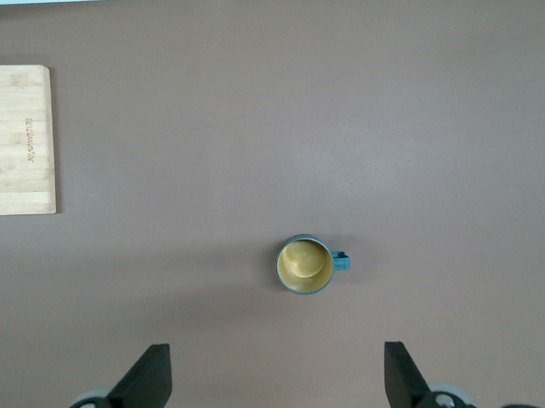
(1) I want to know the distance between the gripper fingertips and the teal handle. In cm, please. No need to be exact. Number only.
Solution: 40
(2) Is the cup on the gripper's right or left side?
Solution: right
(3) how far is the cup in front of gripper along the direction its pointing
In cm, please. No need to be exact. Number only.
Solution: 42
